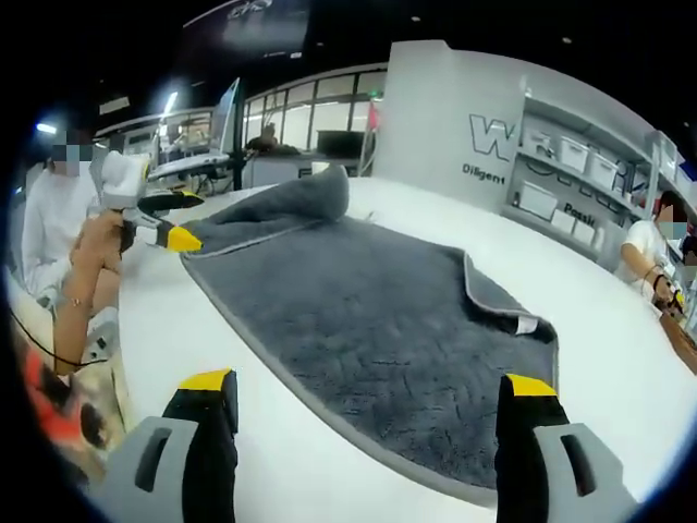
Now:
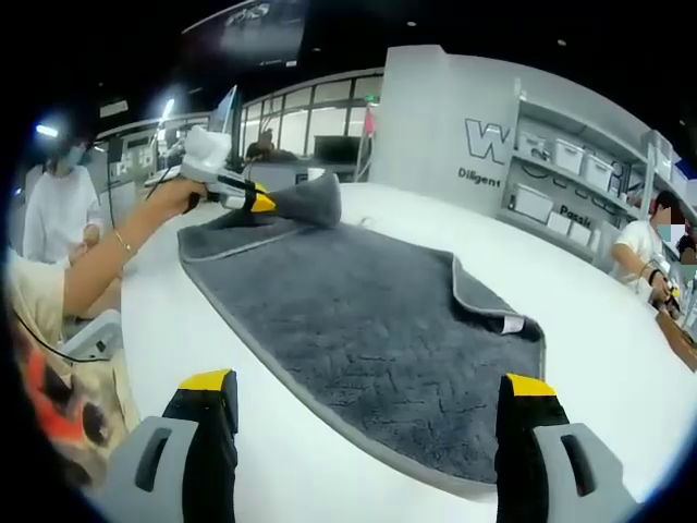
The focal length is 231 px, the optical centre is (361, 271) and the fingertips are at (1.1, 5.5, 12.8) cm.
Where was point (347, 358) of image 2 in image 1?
[358, 362]
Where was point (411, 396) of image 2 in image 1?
[427, 402]
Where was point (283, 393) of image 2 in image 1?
[291, 400]
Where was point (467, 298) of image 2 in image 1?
[480, 297]
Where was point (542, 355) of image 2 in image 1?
[555, 357]
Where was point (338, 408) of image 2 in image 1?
[350, 416]
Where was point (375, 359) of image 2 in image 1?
[389, 363]
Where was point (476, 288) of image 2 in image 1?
[488, 286]
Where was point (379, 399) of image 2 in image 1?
[394, 406]
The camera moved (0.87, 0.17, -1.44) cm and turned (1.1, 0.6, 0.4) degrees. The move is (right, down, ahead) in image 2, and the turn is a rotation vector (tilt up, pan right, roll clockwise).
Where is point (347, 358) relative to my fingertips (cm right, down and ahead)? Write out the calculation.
Match in image 1: (358, 362)
Lens distortion: small
Without the rotation = (358, 362) rotated by (-1.1, -0.6, -0.4) degrees = (356, 367)
Disparity in x = 356 − 347 = 9 px, too small to triangulate
Depth by eye ≈ 18.7 cm
Right of the camera ≈ -1.2 cm
Down from the camera ≈ 7.4 cm
From the fingertips = (right, down, depth) − fingertips = (-1.2, 7.4, 18.7) − (1.1, 5.5, 12.8) = (-2.3, 1.9, 5.9) cm
Would closing now pinch that exact spot? no
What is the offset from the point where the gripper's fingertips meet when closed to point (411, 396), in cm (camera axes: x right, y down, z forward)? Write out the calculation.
Match in image 1: (427, 402)
Lens distortion: too large to triangulate
Depth by eye ≈ 15.8 cm
Right of the camera ≈ 3.9 cm
Down from the camera ≈ 9.7 cm
From the fingertips = (right, down, depth) − fingertips = (3.9, 9.7, 15.8) − (1.1, 5.5, 12.8) = (2.8, 4.2, 3.0) cm
Would closing now pinch that exact spot? no
